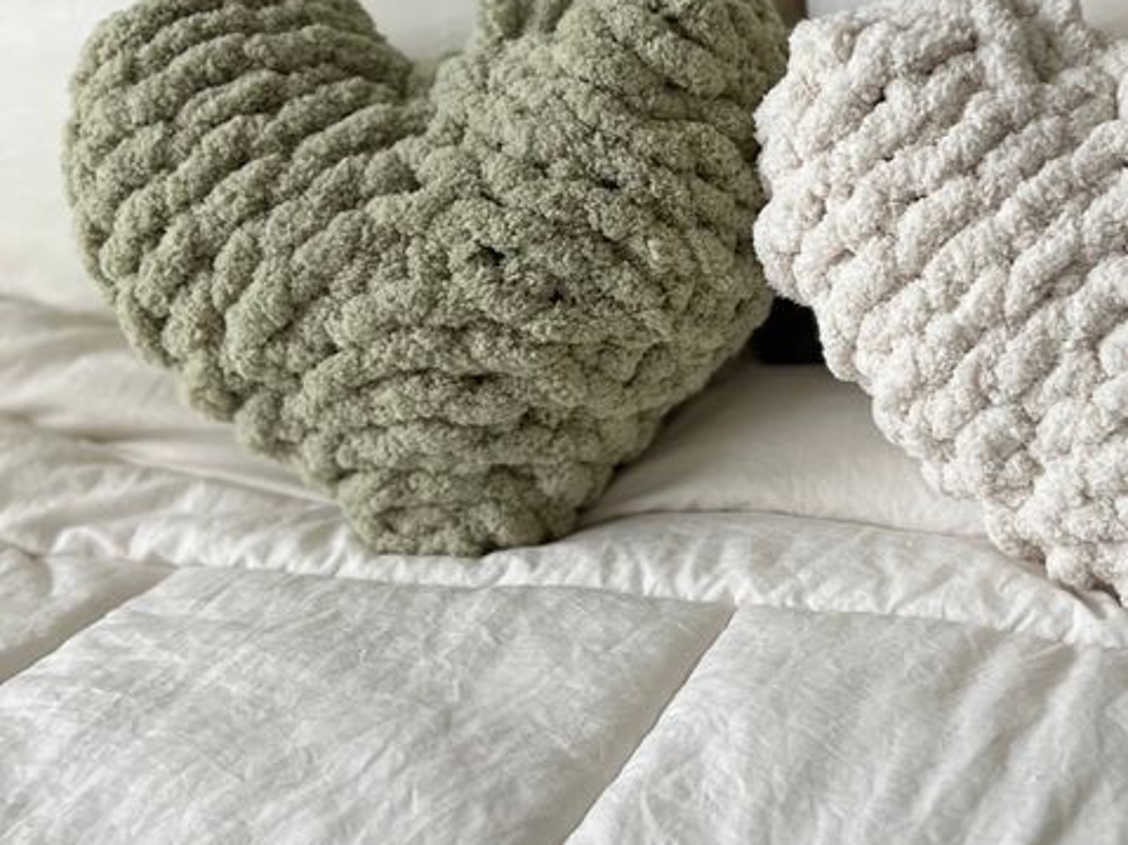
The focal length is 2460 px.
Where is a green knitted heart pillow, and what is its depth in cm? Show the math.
Location: (434, 229)
Edges: (81, 229), (745, 229)
Apparent span = 745 - 81 = 664 px
Real span ≈ 33.0 cm
Depth = focal length × real span / apparent span = 2460 × 33.0 / 664 = 122.3 cm
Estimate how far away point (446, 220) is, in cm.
120.3
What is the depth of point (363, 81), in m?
1.27
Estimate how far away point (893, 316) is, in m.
1.15
